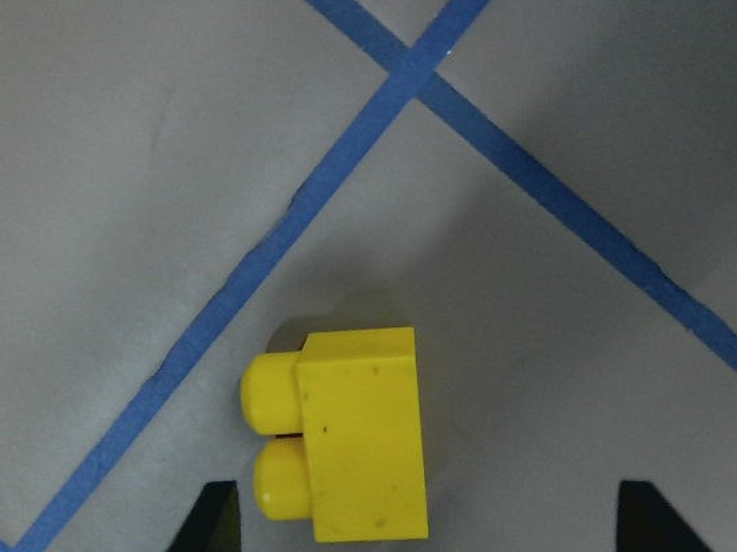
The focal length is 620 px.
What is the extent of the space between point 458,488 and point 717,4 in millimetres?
184

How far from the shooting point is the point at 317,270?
0.213 meters

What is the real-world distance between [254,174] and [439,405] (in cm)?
10.3

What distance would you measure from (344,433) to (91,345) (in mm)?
98

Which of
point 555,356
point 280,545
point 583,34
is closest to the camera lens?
point 583,34

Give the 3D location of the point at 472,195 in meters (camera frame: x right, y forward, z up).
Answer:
(0.035, 0.205, 0.027)

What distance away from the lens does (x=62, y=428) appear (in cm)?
23.0

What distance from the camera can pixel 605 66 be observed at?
0.636 feet

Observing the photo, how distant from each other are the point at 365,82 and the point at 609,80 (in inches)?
3.05

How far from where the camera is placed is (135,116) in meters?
0.204

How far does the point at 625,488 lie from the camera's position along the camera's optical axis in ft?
0.462

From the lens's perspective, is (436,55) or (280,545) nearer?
(436,55)

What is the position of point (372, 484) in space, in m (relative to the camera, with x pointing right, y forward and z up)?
(0.001, 0.195, -0.065)

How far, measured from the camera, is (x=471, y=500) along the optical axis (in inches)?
9.07

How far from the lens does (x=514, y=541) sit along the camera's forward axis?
0.766 feet

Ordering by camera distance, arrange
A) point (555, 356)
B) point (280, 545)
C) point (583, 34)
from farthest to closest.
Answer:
point (280, 545)
point (555, 356)
point (583, 34)

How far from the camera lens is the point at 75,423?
0.752 feet

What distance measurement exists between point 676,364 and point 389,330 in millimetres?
102

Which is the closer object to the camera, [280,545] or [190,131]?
[190,131]

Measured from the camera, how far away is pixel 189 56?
0.652ft

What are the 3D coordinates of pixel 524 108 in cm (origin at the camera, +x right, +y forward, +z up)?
(5.0, 19.8, 5.4)

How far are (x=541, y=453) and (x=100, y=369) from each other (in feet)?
0.528
